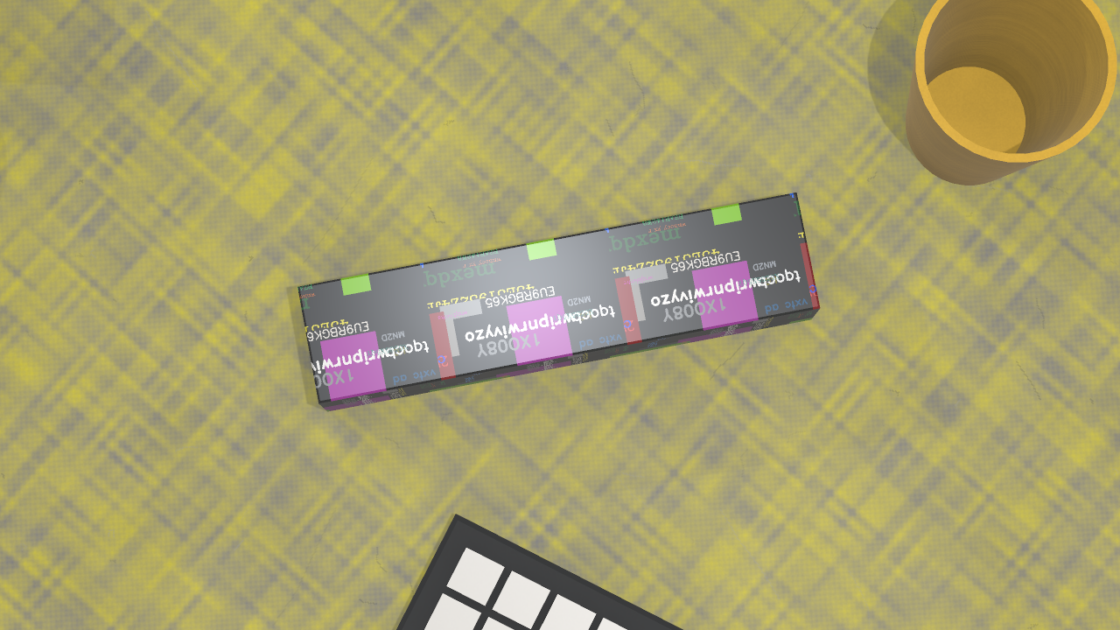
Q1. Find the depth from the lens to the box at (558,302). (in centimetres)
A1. 100.1 cm.

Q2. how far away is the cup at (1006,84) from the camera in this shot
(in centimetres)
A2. 104.6 cm.

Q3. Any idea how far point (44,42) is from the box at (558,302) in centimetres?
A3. 22.8 cm.

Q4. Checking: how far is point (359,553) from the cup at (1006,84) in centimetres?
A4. 30.4 cm.

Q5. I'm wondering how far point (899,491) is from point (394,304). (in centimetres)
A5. 20.4 cm.

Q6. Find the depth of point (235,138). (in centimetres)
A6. 104.8 cm.

